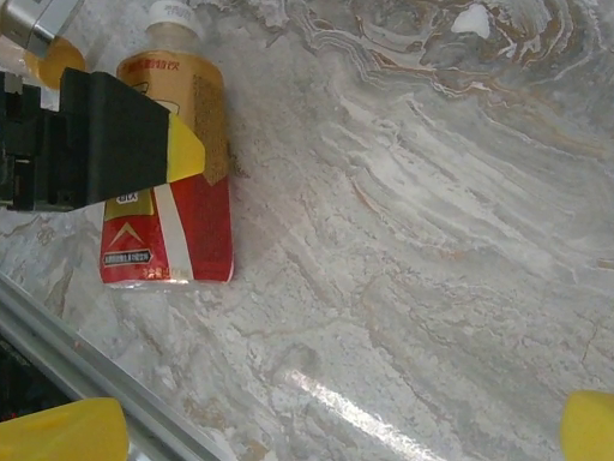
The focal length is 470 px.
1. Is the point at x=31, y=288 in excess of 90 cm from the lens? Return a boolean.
False
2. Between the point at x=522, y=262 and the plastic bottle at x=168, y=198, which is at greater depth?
The plastic bottle at x=168, y=198.
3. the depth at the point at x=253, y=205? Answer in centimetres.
Approx. 30.8 cm.
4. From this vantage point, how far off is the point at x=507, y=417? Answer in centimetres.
Approx. 21.8 cm.
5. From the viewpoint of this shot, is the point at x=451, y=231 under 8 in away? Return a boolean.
False
